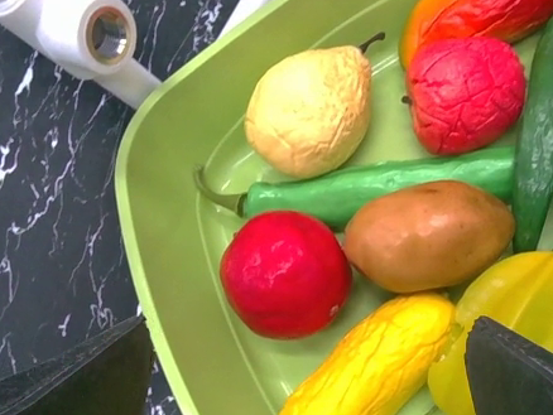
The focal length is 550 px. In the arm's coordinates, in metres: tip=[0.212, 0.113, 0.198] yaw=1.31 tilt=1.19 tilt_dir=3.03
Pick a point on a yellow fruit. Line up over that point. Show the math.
Yellow fruit: pixel (365, 379)
Where the gripper would land: (405, 368)
Offset right in the image ≈ -0.021 m
Offset up in the image ≈ -0.004 m
Image right, in the arm's axes = (cos(yaw), sin(yaw)) = (cos(1.31), sin(1.31)) = (0.258, 0.966)
Image up, in the arm's axes = (-sin(yaw), cos(yaw)) = (-0.966, 0.258)
Move = offset right * image right + offset up * image up = -0.021 * (0.258, 0.966) + (-0.004) * (-0.966, 0.258) = (-0.002, -0.021) m
New position = tip + move = (0.212, 0.113) + (-0.002, -0.021) = (0.210, 0.092) m
Length of the move = sqrt((-0.002)^2 + (-0.021)^2) = 0.021 m
Lined up to begin with (within 0.02 m)? 0.021 >= 0.02, so no
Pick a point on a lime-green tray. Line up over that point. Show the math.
Lime-green tray: pixel (157, 264)
Where the gripper would land: (405, 368)
Offset right in the image ≈ -0.138 m
Offset up in the image ≈ 0.065 m
Image right, in the arm's axes = (cos(yaw), sin(yaw)) = (cos(1.31), sin(1.31)) = (0.258, 0.966)
Image up, in the arm's axes = (-sin(yaw), cos(yaw)) = (-0.966, 0.258)
Move = offset right * image right + offset up * image up = -0.138 * (0.258, 0.966) + 0.065 * (-0.966, 0.258) = (-0.098, -0.117) m
New position = tip + move = (0.212, 0.113) + (-0.098, -0.117) = (0.114, -0.004) m
Length of the move = sqrt((-0.098)^2 + (-0.117)^2) = 0.153 m
Lined up to begin with (within 0.02 m)? 0.153 >= 0.02, so no
